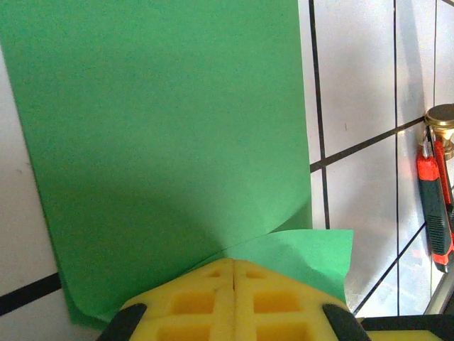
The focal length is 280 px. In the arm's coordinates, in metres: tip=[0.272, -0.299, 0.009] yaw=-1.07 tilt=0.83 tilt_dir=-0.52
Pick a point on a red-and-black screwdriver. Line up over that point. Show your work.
Red-and-black screwdriver: at (436, 213)
Where the gripper would land: (224, 271)
Error right in the image ≈ 0.239 m
Error up in the image ≈ -0.012 m (measured parallel to the ground, though from here the point appears above the landing spot)
Image right, in the arm's axes = (cos(yaw), sin(yaw)) = (cos(-1.07), sin(-1.07)) = (0.480, -0.877)
Image up, in the arm's axes = (-sin(yaw), cos(yaw)) = (0.877, 0.480)
Move = error right × image right + error up × image up = 0.239 × (0.480, -0.877) + (-0.012) × (0.877, 0.480) = (0.104, -0.215) m
New position = tip + move = (0.272, -0.299) + (0.104, -0.215) = (0.376, -0.514) m
Distance to move = √(0.104² + (-0.215)²) = 0.239 m
Lined up before the move (within 0.02 m)? 0.239 ≥ 0.02, so no
